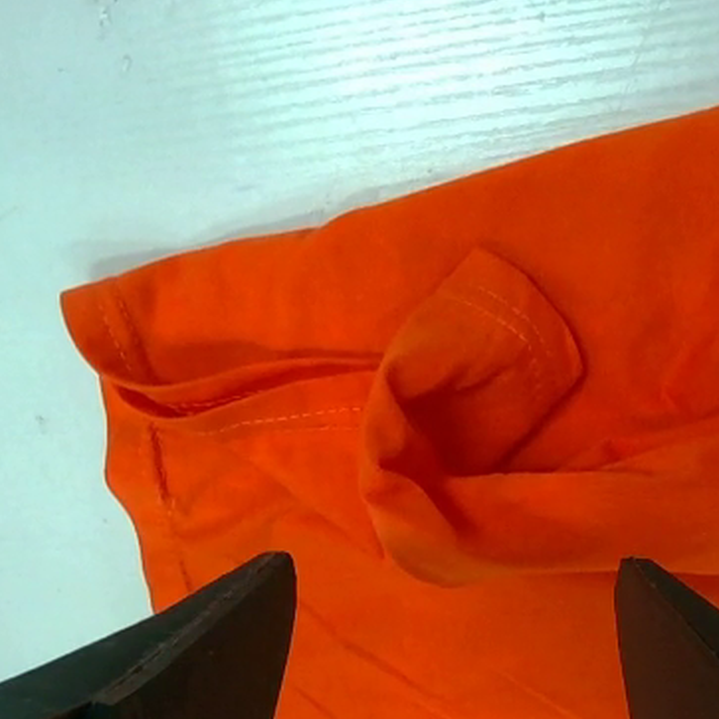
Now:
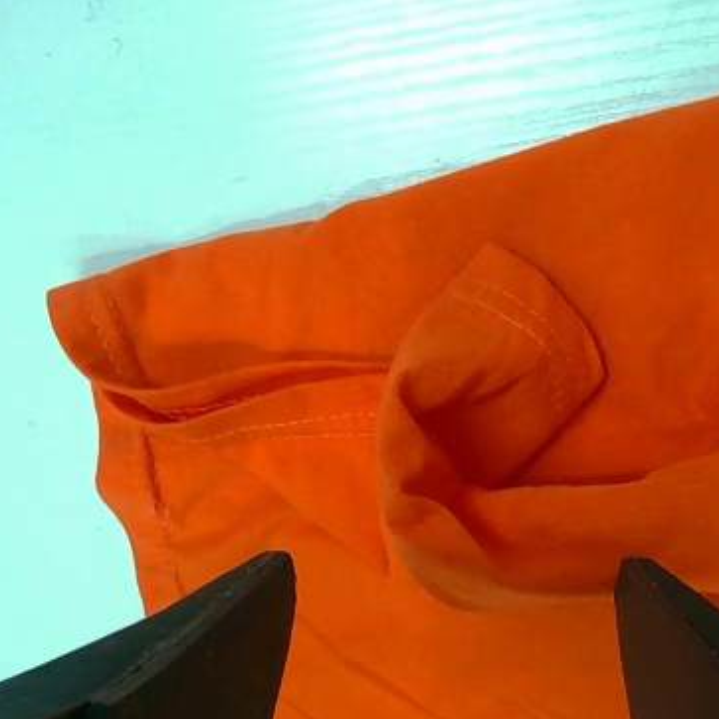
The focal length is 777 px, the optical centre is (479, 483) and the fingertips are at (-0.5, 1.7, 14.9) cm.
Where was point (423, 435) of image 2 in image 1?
[408, 424]
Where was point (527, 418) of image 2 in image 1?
[510, 409]
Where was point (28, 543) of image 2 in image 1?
[37, 535]
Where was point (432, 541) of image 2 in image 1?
[420, 527]
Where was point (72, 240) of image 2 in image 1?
[84, 245]
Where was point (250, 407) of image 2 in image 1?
[253, 402]
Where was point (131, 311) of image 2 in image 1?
[141, 312]
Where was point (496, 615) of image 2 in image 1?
[482, 595]
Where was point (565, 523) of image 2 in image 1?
[541, 508]
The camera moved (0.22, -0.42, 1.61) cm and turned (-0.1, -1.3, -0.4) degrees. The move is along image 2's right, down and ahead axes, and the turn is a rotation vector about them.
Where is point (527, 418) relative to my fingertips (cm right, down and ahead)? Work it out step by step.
Same point in image 1: (510, 409)
Lens distortion: small
Corrected for the turn = (510, 409) rotated by (0.1, 1.3, 0.4) degrees = (528, 408)
Parallax in y = 408 - 418 = -10 px
Pixels from centre = 408 - 483 = -75 px
Depth = (focal length × move down - pixels from centre × move ahead) / parallax = (777 × (-0.42) - (-75) × 1.61) / (-10) = (-326.34 - (-120.75)) / (-10) = -205.59 / (-10) = 20.6 cm
Right of the camera = (x - centre x) × depth / focal length = (527 - 479) × 20.6 / 777 = 1.3 cm
Down from the camera = (y - centre y) × depth / focal length = (418 - 483) × 20.6 / 777 = -1.7 cm
From the fingertips = (right, down, depth) - fingertips = (1.3, -1.7, 20.6) - (-0.5, 1.7, 14.9) = (1.8, -3.4, 5.7) cm
Would closing now pinch that exact spot? no
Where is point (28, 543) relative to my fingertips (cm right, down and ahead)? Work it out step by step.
Same point in image 1: (37, 535)
Lens distortion: small
Corrected for the turn = (37, 535) rotated by (0.1, 1.3, 0.4) degrees = (60, 530)
Parallax in x = 60 - 28 = 32 px
Pixels from centre = 60 - 479 = -419 px
Depth = (focal length × move right - pixels from centre × move ahead) / parallax = (777 × 0.22 - (-419) × 1.61) / 32 = (170.94 - (-674.59)) / 32 = 845.53 / 32 = 26.4 cm
Right of the camera ≈ -15.5 cm
Down from the camera ≈ 2.1 cm
From the fingertips = (right, down, depth) - fingertips = (-15.5, 2.1, 26.4) - (-0.5, 1.7, 14.9) = (-15.0, 0.4, 11.5) cm
Would closing now pinch that exact spot? no
